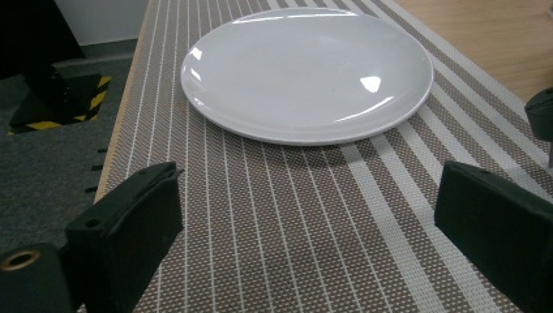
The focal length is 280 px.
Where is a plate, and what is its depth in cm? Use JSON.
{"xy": [307, 72], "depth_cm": 24.2}
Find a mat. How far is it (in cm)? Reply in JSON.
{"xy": [281, 221], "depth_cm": 15.5}
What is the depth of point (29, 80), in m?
1.107
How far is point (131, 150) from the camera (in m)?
0.196
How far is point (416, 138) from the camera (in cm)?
19.1
